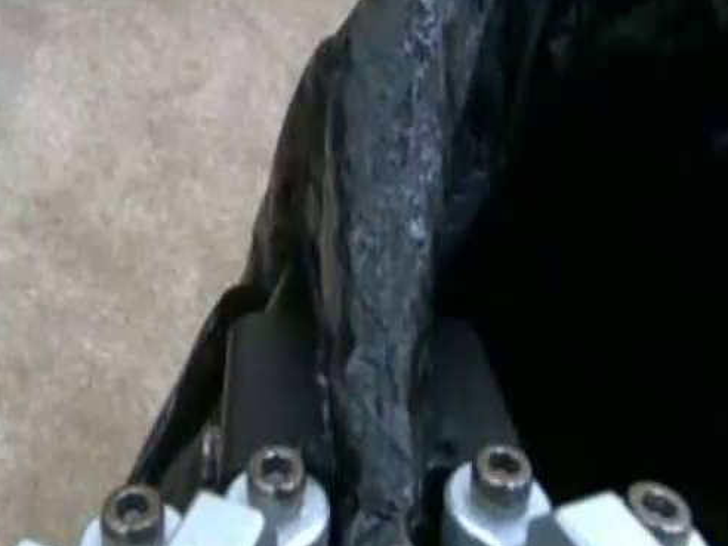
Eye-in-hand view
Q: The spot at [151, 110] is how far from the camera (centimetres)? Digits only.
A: 64.6
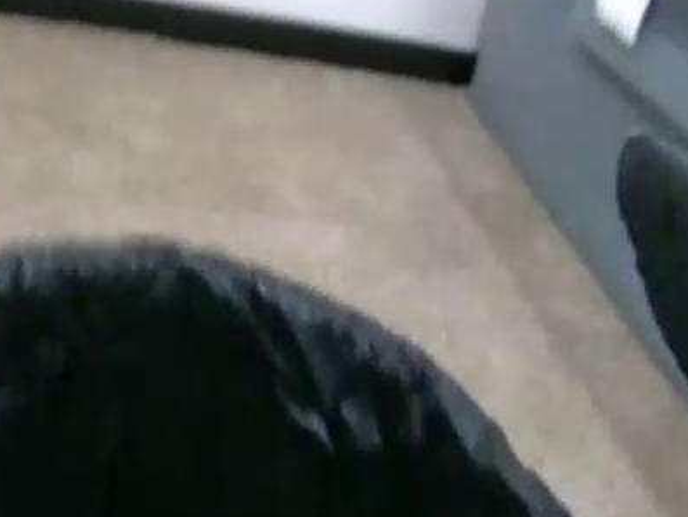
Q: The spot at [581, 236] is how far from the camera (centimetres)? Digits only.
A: 110.1
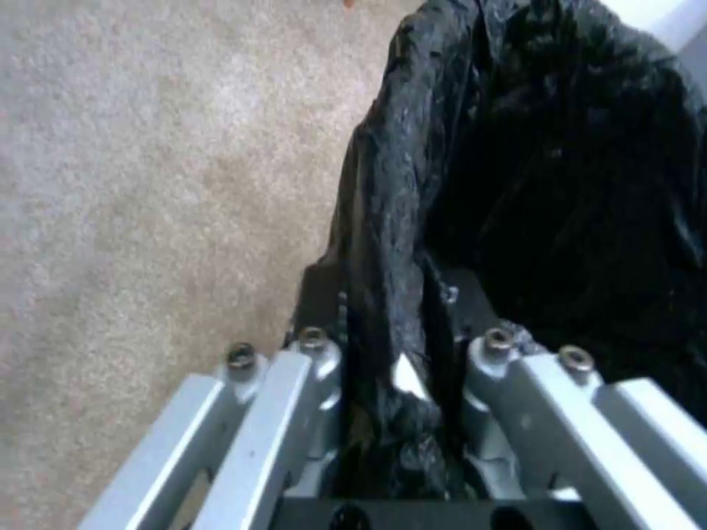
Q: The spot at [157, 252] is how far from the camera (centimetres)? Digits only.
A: 32.3
